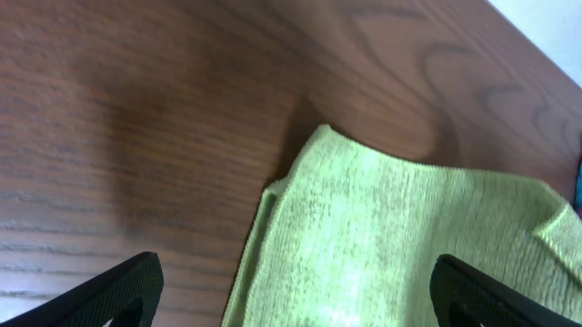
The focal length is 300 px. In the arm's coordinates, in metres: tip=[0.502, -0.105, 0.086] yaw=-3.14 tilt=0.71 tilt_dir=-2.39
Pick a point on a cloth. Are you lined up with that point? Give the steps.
Cloth: at (366, 212)
Spot straight below the gripper: (208, 220)
Gap right in the picture ≈ 0.124 m
Gap up in the picture ≈ -0.003 m
Picture right, in the arm's axes = (cos(yaw), sin(yaw)) = (cos(-3.14), sin(-3.14)) = (-1.000, -0.002)
Picture up, in the arm's axes = (-sin(yaw), cos(yaw)) = (0.002, -1.000)
Move = gap right · picture right + gap up · picture up = 0.124 · (-1.000, -0.002) + (-0.003) · (0.002, -1.000) = (-0.124, 0.003) m
Goal = tip + move = (0.502, -0.105) + (-0.124, 0.003) = (0.378, -0.102) m
Distance to move = √((-0.124)² + 0.003²) = 0.124 m
Lined up (within 0.02 m)? 0.124 ≥ 0.02, so no
